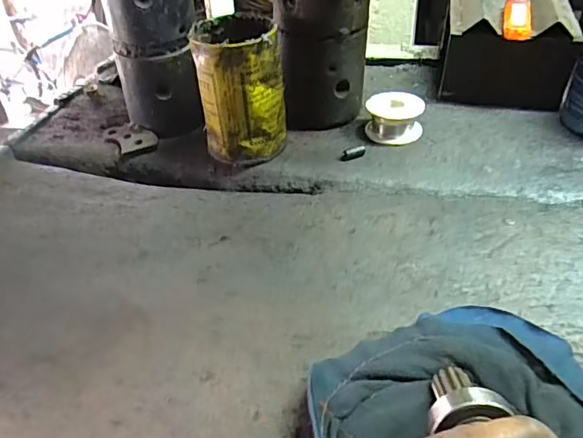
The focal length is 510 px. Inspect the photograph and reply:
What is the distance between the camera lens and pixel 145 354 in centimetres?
32.0

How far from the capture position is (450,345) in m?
0.294

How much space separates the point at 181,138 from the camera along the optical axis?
1.593 ft

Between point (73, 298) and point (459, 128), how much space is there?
0.372 m

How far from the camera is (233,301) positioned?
352mm

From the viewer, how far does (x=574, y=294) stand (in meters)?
0.332

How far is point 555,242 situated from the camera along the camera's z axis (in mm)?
366

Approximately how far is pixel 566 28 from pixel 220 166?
0.344m

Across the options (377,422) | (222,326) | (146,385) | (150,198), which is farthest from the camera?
(150,198)

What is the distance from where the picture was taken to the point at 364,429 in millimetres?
256

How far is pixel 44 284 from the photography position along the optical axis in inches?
14.70

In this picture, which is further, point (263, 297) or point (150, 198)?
point (150, 198)

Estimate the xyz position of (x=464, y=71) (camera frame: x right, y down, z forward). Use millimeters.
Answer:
(174, -148, 510)

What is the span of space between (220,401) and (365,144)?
273 millimetres

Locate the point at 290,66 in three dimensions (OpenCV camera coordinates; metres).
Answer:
(-0.001, -0.145, 0.477)

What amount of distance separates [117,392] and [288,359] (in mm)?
102

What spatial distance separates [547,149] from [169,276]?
1.139ft

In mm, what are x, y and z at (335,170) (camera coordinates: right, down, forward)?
(39, -43, 449)

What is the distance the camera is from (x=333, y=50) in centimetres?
45.1

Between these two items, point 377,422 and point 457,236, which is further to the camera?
point 457,236

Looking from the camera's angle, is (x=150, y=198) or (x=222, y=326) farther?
(x=150, y=198)

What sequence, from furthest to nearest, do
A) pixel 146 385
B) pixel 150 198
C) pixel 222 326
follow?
pixel 150 198 > pixel 222 326 > pixel 146 385

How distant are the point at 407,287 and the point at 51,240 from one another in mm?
279
